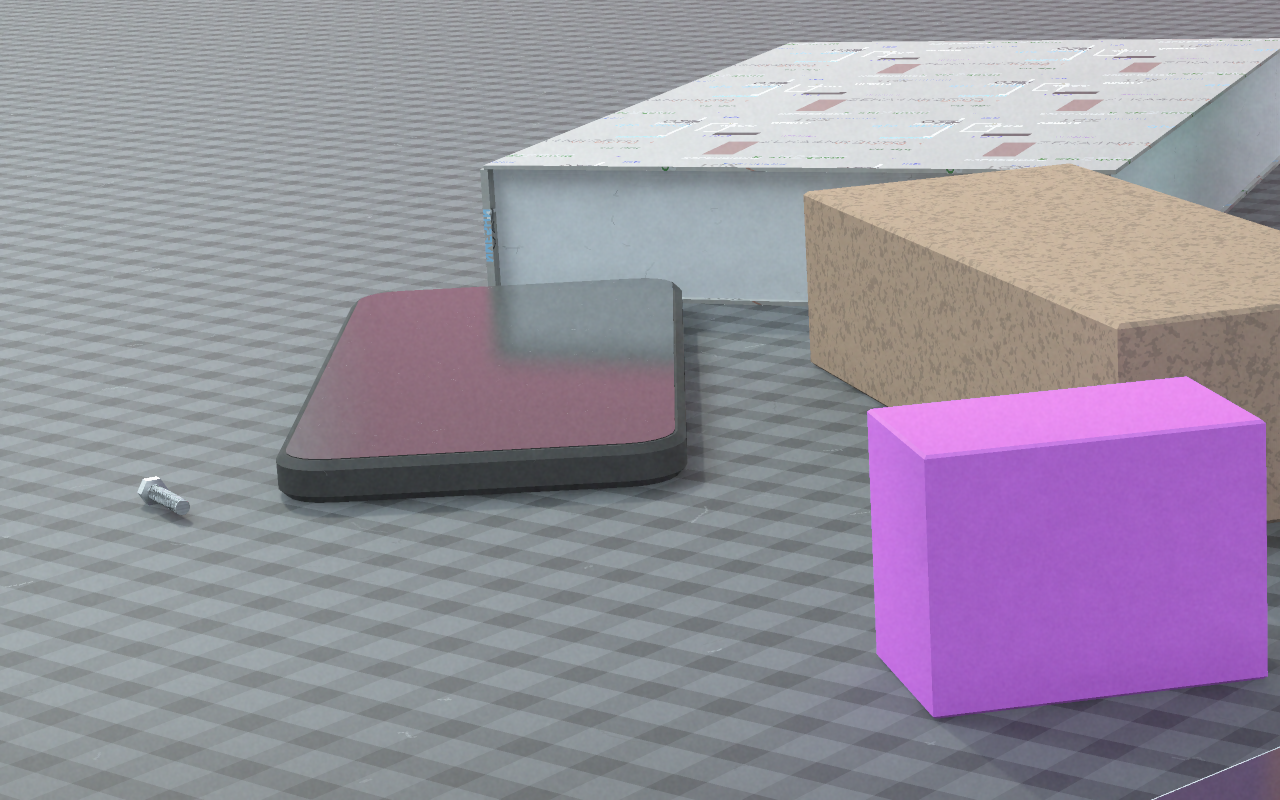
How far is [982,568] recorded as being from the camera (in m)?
0.414

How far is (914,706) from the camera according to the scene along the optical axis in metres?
0.424

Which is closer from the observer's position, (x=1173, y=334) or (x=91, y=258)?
(x=1173, y=334)

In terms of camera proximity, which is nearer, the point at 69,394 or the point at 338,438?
the point at 338,438

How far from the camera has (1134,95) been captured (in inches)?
30.27

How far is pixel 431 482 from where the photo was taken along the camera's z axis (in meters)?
0.546

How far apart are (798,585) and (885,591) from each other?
1.87 inches

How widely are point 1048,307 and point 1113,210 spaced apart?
8.0 centimetres

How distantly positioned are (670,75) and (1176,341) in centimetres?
63.8

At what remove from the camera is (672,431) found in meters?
0.553

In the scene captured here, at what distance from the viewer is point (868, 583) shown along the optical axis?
18.98 inches

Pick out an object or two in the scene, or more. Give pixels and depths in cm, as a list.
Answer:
- box [1041, 291]: 51.5 cm
- book [860, 121]: 75.2 cm

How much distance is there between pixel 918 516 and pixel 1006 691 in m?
0.028

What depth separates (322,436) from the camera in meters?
0.564

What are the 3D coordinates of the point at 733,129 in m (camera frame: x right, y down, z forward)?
(0.024, -0.068, 0.751)

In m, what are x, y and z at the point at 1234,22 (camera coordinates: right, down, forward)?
(0.234, -0.148, 1.173)

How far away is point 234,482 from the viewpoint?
567mm

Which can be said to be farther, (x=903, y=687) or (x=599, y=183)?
(x=599, y=183)
